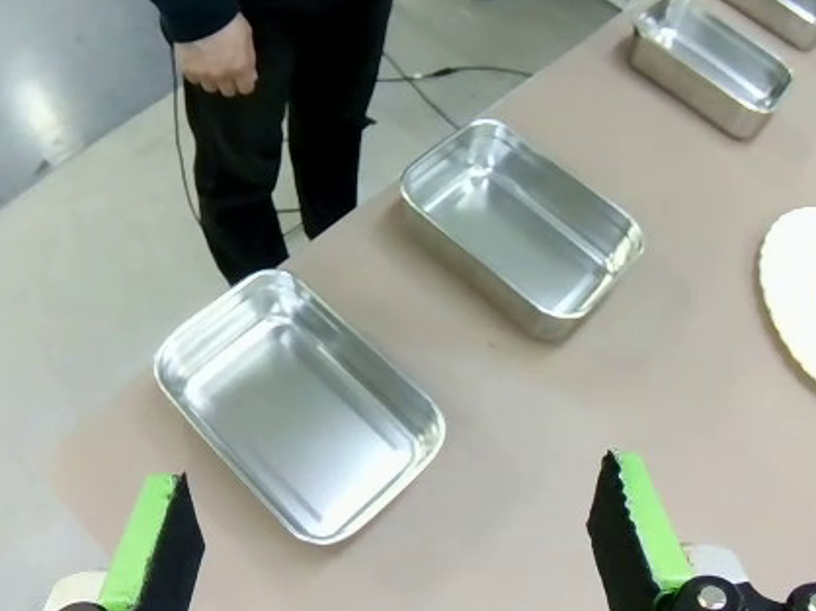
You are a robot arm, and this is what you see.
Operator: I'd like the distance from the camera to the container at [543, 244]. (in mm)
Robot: 593 mm
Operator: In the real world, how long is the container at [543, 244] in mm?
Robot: 188 mm
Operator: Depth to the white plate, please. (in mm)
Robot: 595 mm
